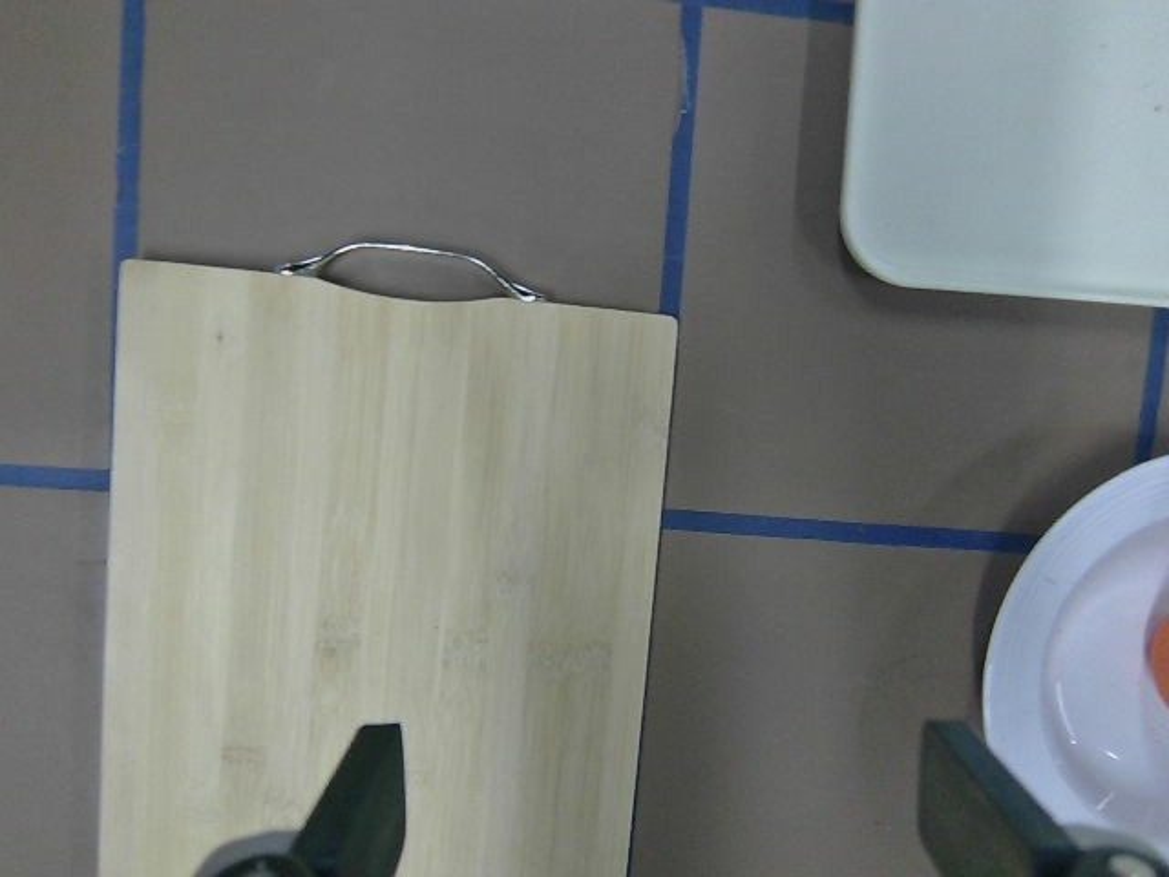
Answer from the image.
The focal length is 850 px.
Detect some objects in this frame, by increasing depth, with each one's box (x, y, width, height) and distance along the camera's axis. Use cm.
- wooden cutting board: [100, 261, 576, 616]; 37.9 cm
- white plastic tray: [842, 0, 327, 305]; 39.4 cm
- white plate: [983, 457, 186, 402]; 41.4 cm

